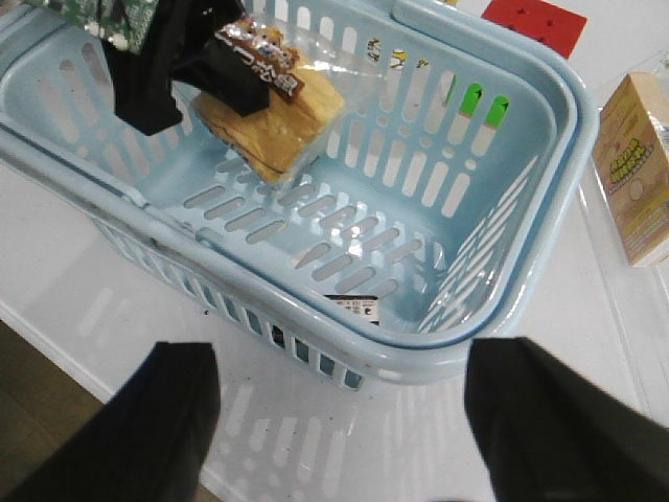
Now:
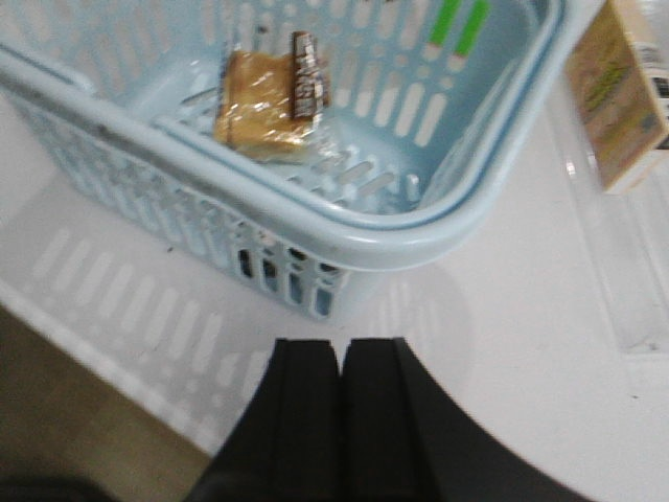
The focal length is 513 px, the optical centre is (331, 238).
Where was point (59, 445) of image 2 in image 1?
hidden
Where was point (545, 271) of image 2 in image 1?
[567, 344]
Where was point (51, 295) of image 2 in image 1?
[94, 355]
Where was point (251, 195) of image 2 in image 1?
[290, 310]
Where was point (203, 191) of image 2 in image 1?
[245, 301]
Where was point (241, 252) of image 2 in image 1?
[275, 327]
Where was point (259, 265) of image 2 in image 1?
[292, 342]
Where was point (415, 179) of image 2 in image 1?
[441, 248]
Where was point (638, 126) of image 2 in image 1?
[662, 205]
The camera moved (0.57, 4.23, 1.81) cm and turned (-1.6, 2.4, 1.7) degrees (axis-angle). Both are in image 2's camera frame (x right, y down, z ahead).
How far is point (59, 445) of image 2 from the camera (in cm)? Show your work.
Match in image 1: hidden, so can't triangulate
Depth ≈ 111.8 cm
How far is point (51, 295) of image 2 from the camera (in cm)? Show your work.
Match in image 1: (94, 355)
Lens distortion: small
With the camera's turn undone = (94, 355) rotated by (1.6, -2.4, -1.7) degrees = (72, 350)
Shift in y = 350 - 295 = 55 px
Pixels from centre = 350 - 238 = 112 px
Depth = (focal length × move down - pixels from centre × move ahead) / shift = (513 × 4.23 - 112 × 1.81) / 55 = (2169.99 - 202.72) / 55 = 1967.27 / 55 = 35.8 cm
